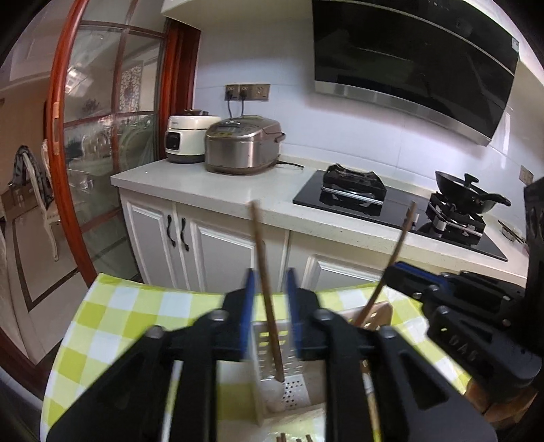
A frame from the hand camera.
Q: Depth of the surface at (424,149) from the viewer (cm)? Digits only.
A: 75.8
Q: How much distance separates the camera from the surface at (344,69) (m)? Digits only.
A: 0.628
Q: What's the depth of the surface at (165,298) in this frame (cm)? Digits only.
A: 33.3
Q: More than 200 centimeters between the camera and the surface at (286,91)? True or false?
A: False
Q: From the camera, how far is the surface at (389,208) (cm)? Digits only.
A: 58.0
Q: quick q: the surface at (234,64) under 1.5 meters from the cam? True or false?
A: True
